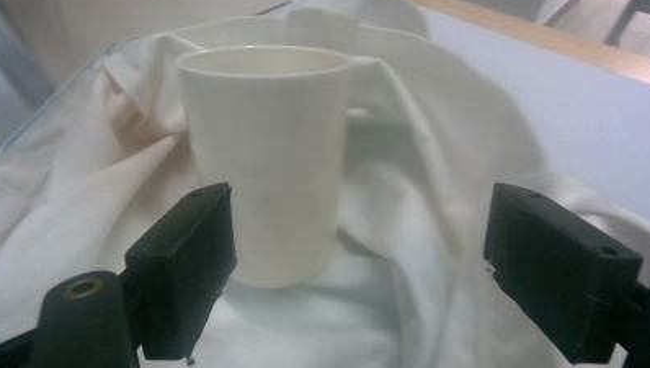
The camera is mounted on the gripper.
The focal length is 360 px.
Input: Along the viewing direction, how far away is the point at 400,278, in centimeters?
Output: 16.0
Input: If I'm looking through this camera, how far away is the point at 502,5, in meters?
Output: 1.525
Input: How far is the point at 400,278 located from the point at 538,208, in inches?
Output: 3.5
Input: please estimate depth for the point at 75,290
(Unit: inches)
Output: 2.4
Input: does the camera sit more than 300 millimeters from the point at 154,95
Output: no
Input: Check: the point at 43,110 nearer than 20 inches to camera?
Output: yes
